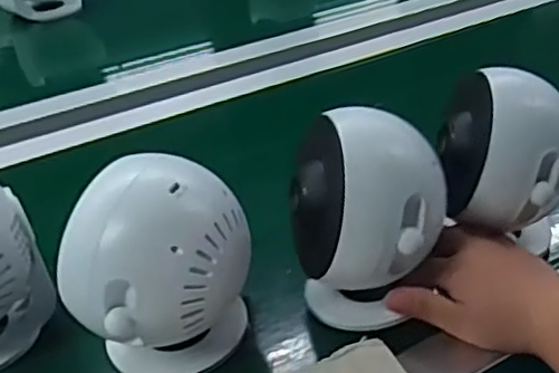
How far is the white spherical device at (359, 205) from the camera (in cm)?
44.0
